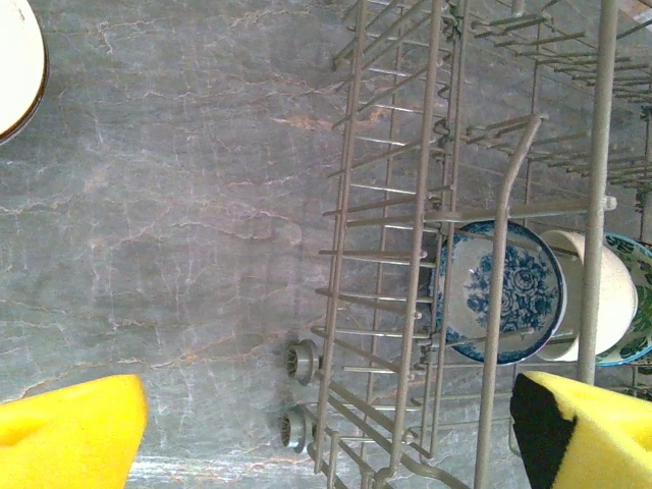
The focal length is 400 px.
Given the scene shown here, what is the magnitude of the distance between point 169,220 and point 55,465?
24.8cm

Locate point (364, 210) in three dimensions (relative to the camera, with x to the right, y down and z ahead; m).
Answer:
(0.039, -0.032, 0.365)

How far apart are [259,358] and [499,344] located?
19.7 cm

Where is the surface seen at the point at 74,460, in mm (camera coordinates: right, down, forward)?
(-44, 39, 71)

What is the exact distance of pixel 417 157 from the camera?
0.39m

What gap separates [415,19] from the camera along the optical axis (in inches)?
15.52

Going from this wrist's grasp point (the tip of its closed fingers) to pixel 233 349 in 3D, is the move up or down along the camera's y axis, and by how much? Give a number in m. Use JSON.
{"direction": "down", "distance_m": 0.048}

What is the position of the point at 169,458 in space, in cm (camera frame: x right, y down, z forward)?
(-11.2, 15.8, 29.3)

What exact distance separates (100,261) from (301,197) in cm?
16.0

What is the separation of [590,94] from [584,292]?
1.652 ft

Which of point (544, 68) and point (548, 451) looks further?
point (544, 68)

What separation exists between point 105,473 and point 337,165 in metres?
0.31

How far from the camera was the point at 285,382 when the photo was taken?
0.33 m

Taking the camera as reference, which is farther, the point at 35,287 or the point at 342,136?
the point at 342,136

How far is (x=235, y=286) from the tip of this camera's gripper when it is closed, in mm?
234

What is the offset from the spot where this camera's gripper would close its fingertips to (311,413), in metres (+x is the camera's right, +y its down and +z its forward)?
(-0.009, 0.097, 0.221)

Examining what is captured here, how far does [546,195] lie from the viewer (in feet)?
1.53

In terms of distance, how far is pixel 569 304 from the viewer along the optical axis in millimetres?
309

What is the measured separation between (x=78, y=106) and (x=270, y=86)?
0.470ft

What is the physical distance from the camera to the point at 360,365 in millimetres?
361

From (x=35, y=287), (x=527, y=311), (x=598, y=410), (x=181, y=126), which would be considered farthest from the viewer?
(x=527, y=311)

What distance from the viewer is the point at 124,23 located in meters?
0.29

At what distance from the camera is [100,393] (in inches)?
3.14

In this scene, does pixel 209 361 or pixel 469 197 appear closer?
pixel 209 361

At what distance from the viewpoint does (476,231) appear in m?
0.34

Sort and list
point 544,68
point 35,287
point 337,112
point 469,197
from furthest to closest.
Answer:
point 544,68 > point 469,197 > point 337,112 > point 35,287

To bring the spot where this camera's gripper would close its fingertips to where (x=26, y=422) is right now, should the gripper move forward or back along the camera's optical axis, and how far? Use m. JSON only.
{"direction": "back", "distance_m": 0.022}
